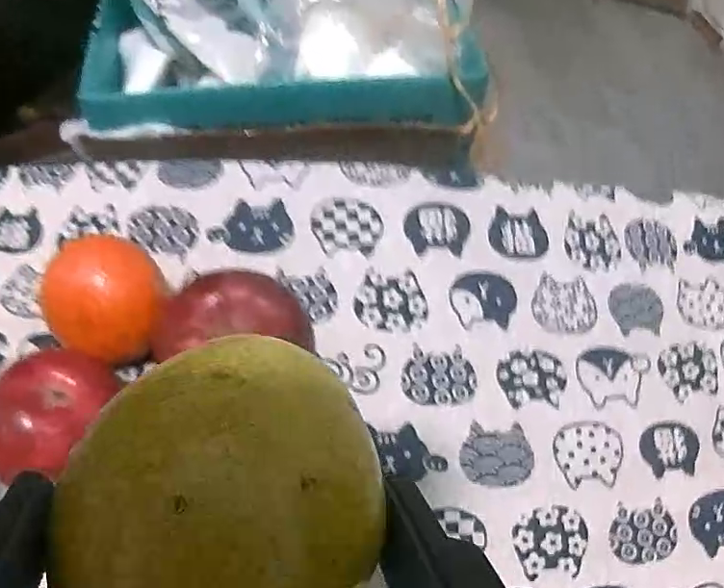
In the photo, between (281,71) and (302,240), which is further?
(281,71)

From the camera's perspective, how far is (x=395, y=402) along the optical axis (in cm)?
30.1

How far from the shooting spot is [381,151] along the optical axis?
0.524 m

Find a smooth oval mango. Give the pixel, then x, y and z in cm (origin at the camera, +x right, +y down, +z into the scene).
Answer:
[219,530], at (-1.9, 3.4, 7.8)

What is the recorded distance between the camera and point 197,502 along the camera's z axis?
0.261 ft

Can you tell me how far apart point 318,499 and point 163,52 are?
21.16 inches

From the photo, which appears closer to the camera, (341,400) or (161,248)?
(341,400)

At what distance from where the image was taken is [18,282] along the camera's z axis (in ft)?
1.001

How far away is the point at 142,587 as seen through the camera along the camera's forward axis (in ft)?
0.239

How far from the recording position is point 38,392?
215 millimetres

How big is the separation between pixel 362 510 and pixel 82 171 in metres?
0.322

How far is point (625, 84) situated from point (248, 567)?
1.391 metres

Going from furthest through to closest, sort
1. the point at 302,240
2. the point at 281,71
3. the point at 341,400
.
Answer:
1. the point at 281,71
2. the point at 302,240
3. the point at 341,400

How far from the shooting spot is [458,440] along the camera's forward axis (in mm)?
293

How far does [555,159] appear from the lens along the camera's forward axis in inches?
40.35

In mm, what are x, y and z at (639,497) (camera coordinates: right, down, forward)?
(153, 100, 278)

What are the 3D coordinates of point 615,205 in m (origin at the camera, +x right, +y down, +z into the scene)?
(0.169, -0.058, 0.363)

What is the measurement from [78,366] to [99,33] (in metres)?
0.401
